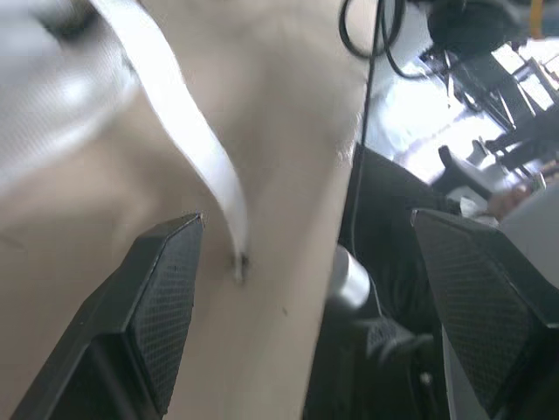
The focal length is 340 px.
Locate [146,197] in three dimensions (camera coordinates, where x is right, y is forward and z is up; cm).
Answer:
(-5.4, 13.7, 0.5)

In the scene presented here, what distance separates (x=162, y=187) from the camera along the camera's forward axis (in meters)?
0.14

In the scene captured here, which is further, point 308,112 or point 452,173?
point 452,173

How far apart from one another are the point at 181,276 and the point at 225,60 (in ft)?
0.59

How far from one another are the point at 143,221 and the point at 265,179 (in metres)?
0.07

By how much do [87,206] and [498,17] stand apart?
30.3cm

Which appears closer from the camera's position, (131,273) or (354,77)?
(131,273)

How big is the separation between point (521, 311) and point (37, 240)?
13.0 cm

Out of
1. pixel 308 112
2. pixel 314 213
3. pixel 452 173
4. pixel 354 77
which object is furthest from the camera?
pixel 452 173

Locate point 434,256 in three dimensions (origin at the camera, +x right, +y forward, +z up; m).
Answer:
(0.041, 0.092, -0.013)

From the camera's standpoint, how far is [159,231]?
0.265 ft

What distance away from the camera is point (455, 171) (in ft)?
3.15

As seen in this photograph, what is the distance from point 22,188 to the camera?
113 mm

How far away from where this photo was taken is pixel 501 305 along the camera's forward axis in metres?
0.07

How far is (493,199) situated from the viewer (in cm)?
88.2

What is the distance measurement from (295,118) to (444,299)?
6.86 inches

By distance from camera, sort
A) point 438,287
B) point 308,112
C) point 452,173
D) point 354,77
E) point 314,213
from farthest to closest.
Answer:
point 452,173 > point 354,77 > point 308,112 > point 314,213 > point 438,287

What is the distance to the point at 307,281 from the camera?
6.41 inches

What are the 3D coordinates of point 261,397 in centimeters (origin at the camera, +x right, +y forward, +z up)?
(-0.7, 11.7, -6.5)

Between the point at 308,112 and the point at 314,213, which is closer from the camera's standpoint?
the point at 314,213

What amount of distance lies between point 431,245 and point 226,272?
77 mm

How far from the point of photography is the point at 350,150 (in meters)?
0.26

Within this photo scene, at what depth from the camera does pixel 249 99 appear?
0.706 feet
